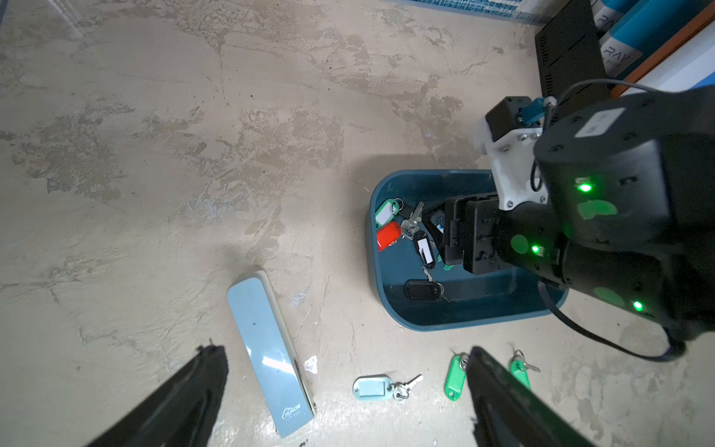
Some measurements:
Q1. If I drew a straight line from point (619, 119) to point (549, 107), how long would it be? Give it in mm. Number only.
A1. 84

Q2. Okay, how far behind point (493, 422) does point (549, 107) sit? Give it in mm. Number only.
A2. 122

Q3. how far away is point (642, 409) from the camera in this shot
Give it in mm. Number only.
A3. 351

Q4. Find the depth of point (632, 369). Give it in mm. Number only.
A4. 362

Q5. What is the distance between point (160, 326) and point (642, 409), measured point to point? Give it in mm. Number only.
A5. 634

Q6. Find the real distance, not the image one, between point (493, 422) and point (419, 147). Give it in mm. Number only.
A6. 342

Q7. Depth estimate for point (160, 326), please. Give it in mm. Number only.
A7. 265

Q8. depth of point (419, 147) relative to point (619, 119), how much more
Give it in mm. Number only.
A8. 245

